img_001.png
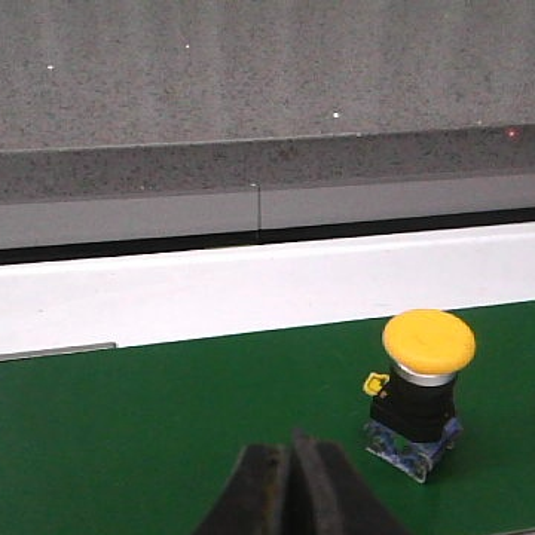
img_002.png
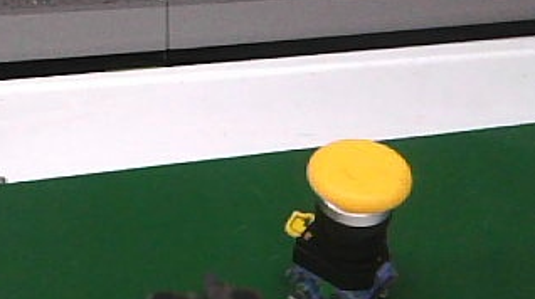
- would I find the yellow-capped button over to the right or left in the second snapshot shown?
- right
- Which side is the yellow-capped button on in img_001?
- right
